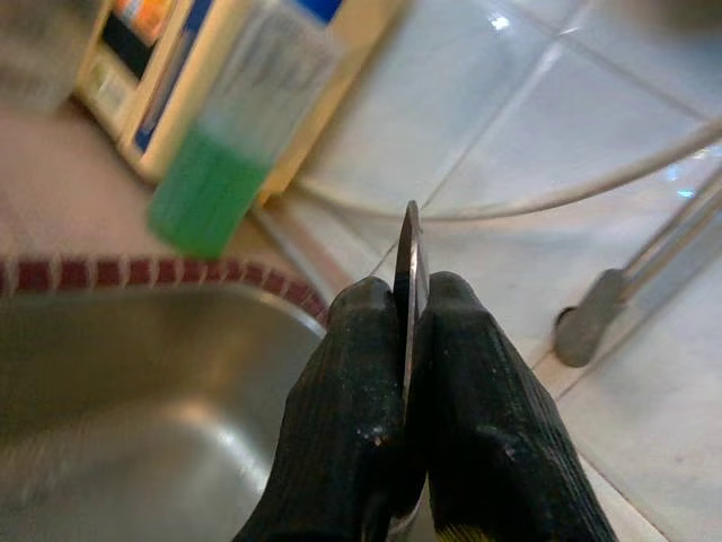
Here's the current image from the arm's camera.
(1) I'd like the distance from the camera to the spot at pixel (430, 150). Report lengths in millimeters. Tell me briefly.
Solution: The spot at pixel (430, 150) appears at a camera distance of 403 millimeters.
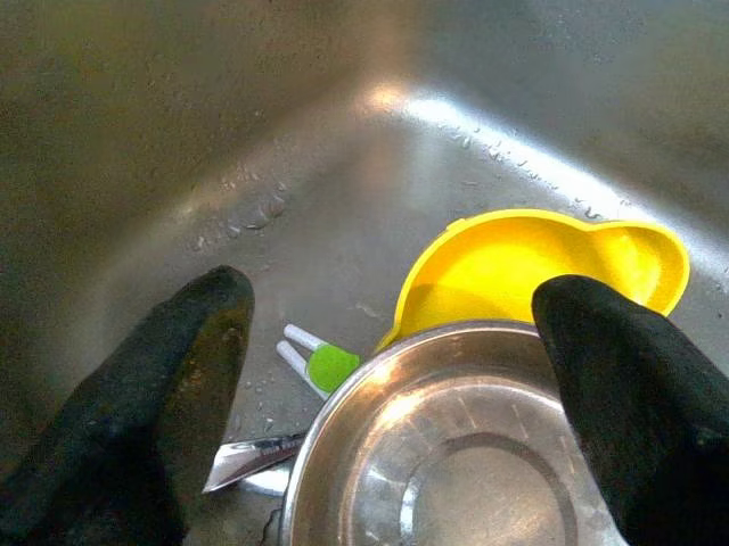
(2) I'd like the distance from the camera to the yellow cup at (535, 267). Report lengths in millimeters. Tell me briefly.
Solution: The yellow cup at (535, 267) appears at a camera distance of 221 millimeters.
